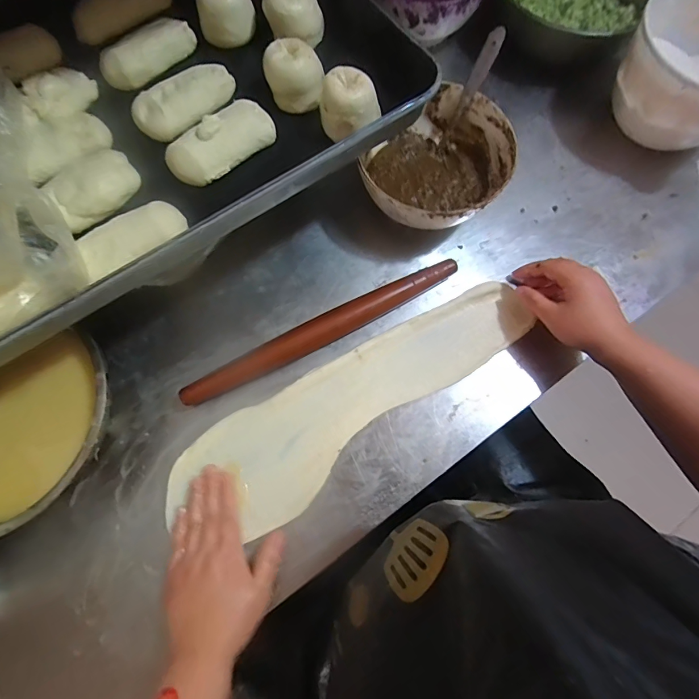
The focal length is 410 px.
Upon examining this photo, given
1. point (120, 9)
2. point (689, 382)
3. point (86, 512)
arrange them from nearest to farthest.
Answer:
point (689, 382) → point (86, 512) → point (120, 9)

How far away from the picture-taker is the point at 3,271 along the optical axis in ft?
1.104

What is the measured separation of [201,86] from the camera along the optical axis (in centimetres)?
42.2

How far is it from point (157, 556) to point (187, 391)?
0.167 metres

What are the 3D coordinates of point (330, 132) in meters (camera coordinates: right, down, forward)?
(-0.020, -0.223, 0.420)

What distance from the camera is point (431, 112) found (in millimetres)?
510

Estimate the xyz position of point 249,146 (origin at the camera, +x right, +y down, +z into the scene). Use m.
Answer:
(-0.101, -0.204, 0.411)

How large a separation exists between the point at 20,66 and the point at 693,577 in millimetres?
686

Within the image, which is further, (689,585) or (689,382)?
(689,382)

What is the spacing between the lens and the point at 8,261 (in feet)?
1.105

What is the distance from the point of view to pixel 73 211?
0.382 meters

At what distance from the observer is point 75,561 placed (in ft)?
1.354

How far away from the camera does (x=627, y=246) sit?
50.9cm

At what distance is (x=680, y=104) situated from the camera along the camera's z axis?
0.462m

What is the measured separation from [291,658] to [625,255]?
0.587 m

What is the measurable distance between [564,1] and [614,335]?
0.545 metres

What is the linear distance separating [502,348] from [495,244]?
0.466ft

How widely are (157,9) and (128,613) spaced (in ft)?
2.208

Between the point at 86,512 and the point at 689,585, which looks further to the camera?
the point at 86,512

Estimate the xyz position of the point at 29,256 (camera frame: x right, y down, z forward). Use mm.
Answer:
(-264, -77, 338)

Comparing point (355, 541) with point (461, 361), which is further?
point (461, 361)

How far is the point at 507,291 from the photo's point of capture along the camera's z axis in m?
0.478

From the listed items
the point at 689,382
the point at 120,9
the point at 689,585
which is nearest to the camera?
the point at 689,585
